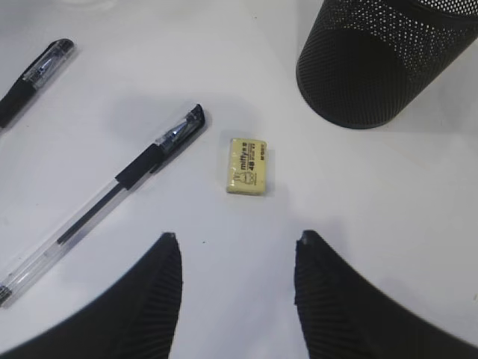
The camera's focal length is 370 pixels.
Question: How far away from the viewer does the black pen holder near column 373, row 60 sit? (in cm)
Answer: 18.8 cm

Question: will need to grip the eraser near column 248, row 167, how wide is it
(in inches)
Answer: 0.9 in

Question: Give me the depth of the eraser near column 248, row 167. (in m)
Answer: 0.214 m

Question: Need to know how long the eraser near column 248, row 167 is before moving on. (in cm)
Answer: 3.4 cm

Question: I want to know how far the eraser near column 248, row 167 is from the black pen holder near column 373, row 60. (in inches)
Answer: 3.4 in

